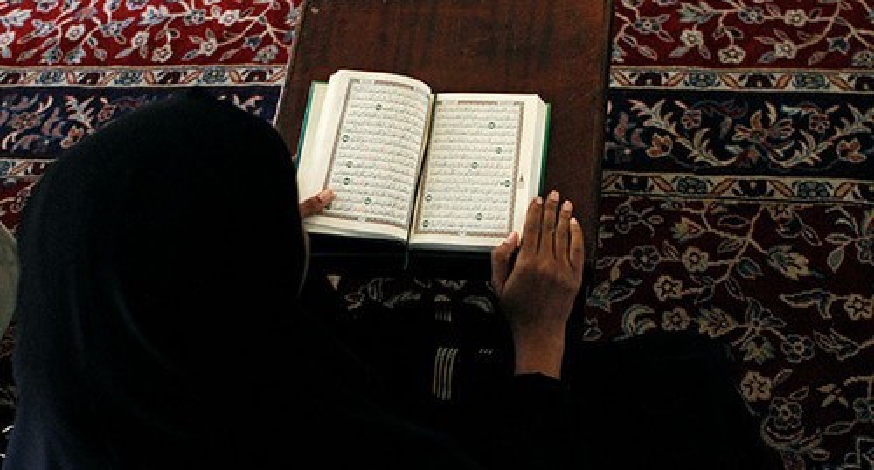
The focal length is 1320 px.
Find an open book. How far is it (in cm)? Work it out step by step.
Position in the image: (420, 161)
Edge pixels: (299, 149), (542, 172)
Size in the image = sqrt((542 - 299)^2 + (172 - 149)^2) = 244 px
True size: about 28.0 cm
Depth = focal length * true size / size in the image = 1320 * 28.0 / 244 = 151.5 cm
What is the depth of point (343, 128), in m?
1.532
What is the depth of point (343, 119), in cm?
153.9
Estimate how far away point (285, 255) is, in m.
1.195
